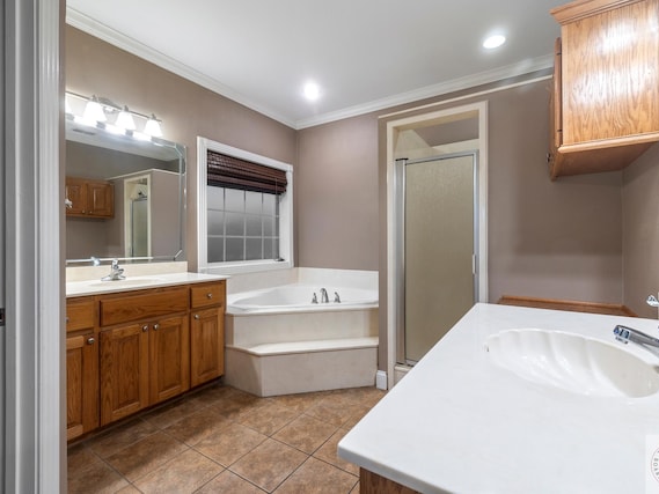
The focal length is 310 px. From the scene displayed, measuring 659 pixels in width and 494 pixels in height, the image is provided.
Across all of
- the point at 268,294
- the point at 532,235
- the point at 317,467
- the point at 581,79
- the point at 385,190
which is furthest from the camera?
the point at 268,294

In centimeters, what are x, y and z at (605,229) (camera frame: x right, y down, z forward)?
(167, -11, 179)

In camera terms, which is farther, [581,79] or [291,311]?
[291,311]

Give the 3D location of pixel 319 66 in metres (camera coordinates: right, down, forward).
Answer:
(-0.08, -1.51, 2.58)

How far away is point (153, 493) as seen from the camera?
1.44 meters

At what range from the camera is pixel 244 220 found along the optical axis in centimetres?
345

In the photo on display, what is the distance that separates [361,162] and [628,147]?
2360 mm

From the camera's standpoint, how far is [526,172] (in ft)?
6.55

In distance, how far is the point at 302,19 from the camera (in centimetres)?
204

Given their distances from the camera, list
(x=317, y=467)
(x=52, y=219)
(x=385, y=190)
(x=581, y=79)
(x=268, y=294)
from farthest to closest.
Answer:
(x=268, y=294)
(x=385, y=190)
(x=317, y=467)
(x=581, y=79)
(x=52, y=219)

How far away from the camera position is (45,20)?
97cm

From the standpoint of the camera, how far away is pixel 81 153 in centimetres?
216

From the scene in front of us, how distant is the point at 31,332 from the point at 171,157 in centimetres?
194

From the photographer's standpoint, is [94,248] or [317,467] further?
[94,248]

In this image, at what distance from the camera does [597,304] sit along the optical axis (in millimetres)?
1784

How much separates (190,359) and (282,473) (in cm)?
106

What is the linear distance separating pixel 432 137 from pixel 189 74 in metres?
2.39

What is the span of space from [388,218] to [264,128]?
6.00ft

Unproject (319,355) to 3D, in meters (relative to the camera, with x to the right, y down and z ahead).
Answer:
(-0.08, 0.84, 2.38)

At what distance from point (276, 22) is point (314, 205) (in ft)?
6.26

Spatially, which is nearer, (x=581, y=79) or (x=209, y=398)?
(x=581, y=79)

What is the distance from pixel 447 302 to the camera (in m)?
2.30

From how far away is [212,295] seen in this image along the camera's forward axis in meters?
2.35
